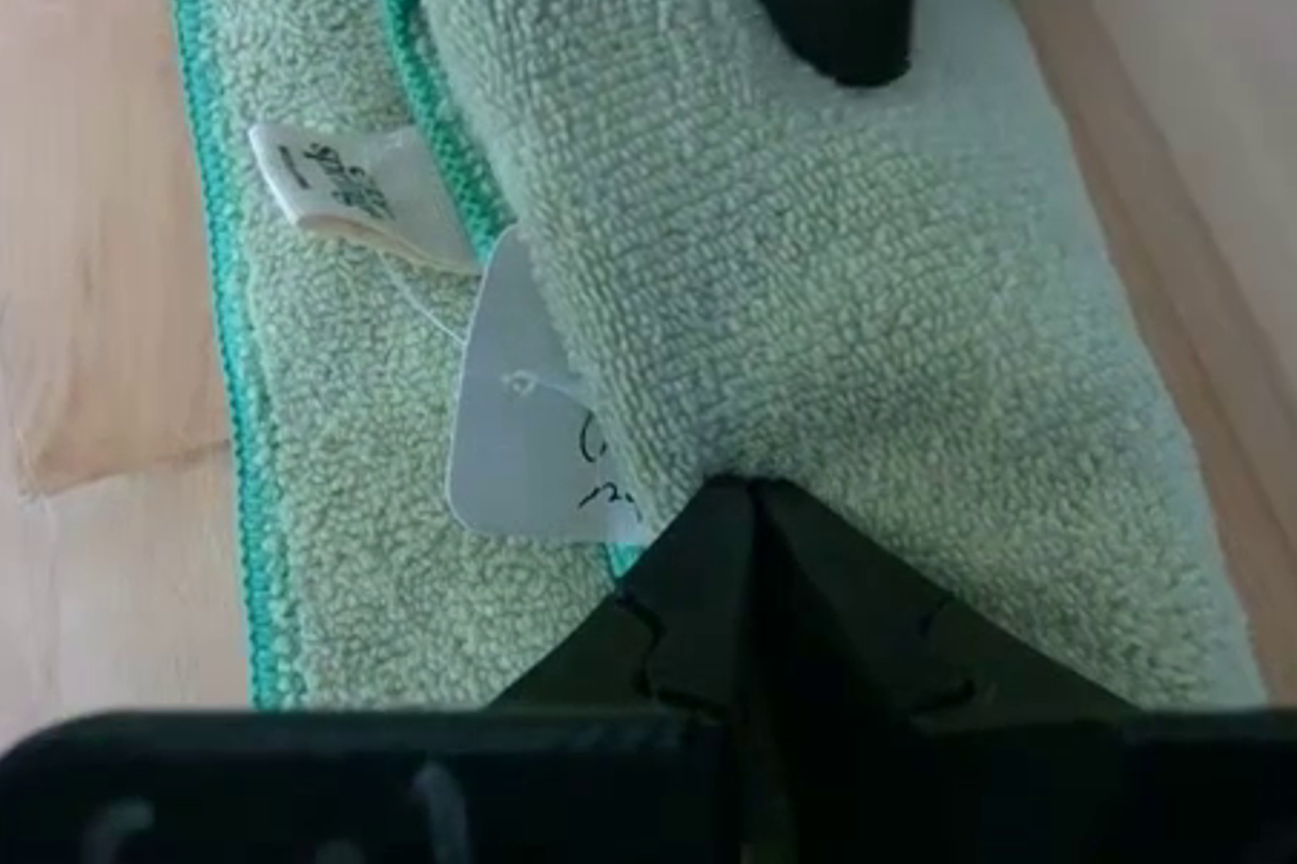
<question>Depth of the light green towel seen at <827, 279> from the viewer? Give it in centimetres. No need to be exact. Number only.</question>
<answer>10</answer>
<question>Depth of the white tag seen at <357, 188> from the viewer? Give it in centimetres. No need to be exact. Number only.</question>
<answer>12</answer>
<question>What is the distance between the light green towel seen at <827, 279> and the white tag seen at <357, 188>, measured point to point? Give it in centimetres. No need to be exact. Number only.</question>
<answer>6</answer>
